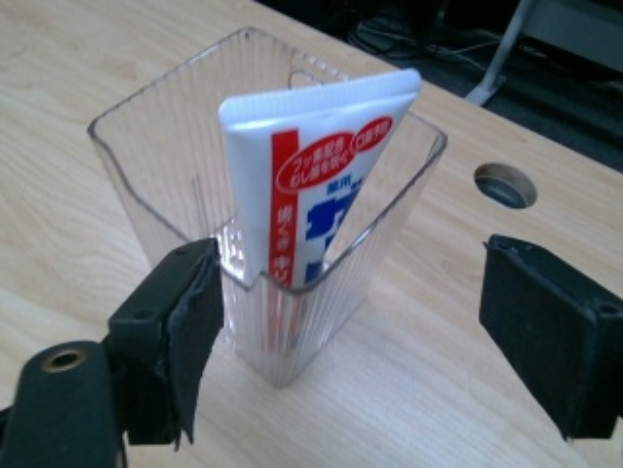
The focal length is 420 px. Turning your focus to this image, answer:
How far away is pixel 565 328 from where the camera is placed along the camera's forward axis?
0.071 metres

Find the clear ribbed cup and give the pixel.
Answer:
(199, 184)

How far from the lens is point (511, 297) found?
3.42 inches

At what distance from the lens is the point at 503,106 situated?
1.595 meters

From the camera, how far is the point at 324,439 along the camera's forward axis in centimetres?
20.1

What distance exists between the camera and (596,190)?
33.5cm

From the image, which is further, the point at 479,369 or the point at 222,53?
the point at 479,369

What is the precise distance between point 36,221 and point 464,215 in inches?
11.03

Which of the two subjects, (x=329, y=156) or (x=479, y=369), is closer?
(x=329, y=156)

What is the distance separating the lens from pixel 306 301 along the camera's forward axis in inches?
5.19

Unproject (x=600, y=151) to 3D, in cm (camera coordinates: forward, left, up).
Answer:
(149.9, -104.4, 29.9)

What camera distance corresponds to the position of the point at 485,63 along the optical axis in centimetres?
175.5

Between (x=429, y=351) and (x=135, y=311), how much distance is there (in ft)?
0.651

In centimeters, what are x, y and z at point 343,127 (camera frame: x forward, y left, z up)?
(10.9, -0.8, 2.7)

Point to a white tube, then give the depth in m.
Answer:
[316,176], 0.114 m

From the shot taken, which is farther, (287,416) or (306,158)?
(287,416)

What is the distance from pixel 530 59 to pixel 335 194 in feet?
6.929

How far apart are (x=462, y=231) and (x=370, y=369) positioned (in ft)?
0.407

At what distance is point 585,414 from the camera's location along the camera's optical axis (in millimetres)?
69
